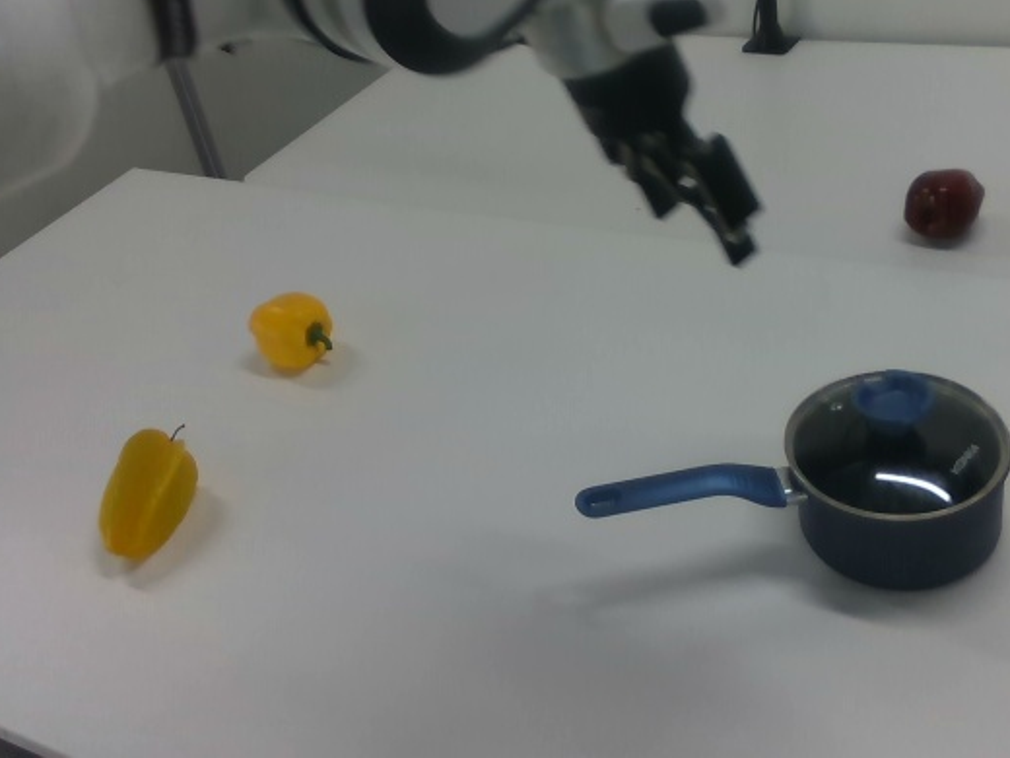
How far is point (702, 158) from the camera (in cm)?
70.2
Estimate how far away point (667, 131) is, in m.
0.719
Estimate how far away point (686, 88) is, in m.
0.721
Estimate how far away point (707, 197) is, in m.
0.720
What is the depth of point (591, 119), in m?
0.723
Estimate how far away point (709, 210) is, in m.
0.743
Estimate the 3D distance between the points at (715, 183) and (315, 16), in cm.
25.0
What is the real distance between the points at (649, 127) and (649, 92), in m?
0.023
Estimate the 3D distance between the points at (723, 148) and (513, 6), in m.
0.168
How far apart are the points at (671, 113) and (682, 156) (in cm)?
2.8
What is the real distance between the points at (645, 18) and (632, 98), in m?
0.056
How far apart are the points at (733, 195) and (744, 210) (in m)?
0.022
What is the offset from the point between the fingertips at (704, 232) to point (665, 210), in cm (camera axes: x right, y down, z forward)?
-2.5, -1.7, 3.2
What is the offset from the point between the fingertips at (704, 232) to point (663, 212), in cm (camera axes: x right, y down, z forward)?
-2.6, -1.6, 3.1
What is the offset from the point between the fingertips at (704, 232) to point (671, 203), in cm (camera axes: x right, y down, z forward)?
-2.1, -2.3, 3.2
